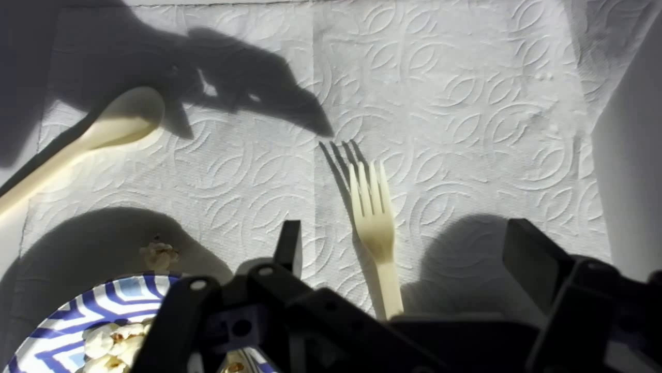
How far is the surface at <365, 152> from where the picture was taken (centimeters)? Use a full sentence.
Judging by eye, the surface at <365, 152> is 24.3 centimeters from the camera.
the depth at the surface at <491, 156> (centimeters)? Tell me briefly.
The depth at the surface at <491, 156> is 24.2 centimeters.
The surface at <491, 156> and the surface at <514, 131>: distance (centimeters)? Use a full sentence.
The distance from the surface at <491, 156> to the surface at <514, 131> is 2.3 centimeters.
